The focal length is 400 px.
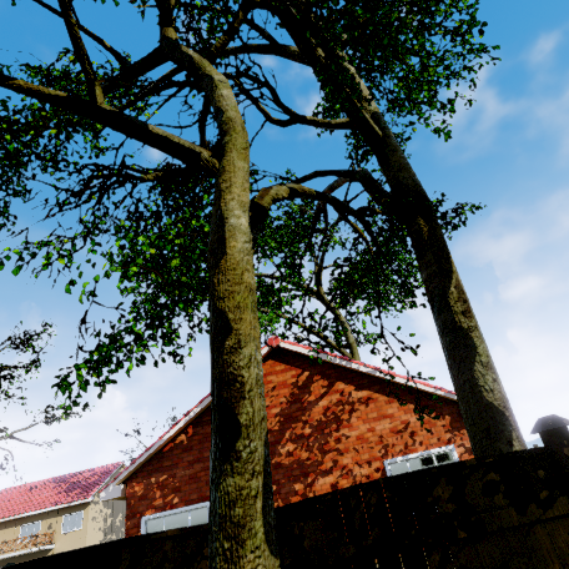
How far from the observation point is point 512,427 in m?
6.80

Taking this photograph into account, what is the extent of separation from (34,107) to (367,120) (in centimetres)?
695

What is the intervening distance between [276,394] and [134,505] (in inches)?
196

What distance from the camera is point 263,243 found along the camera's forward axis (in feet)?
70.6

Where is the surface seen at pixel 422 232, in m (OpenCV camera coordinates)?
(2.98, -1.14, 8.36)

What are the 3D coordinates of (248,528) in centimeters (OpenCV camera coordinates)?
(-20, 141, 254)

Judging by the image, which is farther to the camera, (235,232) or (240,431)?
(235,232)

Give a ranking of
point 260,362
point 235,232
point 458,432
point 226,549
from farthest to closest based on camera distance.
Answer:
point 458,432 > point 235,232 > point 260,362 > point 226,549

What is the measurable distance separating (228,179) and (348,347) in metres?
34.2

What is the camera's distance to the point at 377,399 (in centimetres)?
1236

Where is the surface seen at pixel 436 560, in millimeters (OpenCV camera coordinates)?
(1319, 2351, 3648)

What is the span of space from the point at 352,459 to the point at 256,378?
10.1m

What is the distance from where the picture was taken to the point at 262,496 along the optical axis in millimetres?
2647

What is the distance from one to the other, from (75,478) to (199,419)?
133 ft

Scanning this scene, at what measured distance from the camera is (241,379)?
2.92m

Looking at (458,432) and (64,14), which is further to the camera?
(458,432)

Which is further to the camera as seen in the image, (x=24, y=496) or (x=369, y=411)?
(x=24, y=496)

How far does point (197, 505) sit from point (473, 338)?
30.1 feet

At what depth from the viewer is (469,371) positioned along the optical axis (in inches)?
285

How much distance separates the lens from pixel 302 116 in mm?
10523

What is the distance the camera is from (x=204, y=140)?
29.0ft

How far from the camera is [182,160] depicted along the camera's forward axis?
4358 mm

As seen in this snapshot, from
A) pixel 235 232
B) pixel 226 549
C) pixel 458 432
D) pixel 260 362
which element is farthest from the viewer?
pixel 458 432
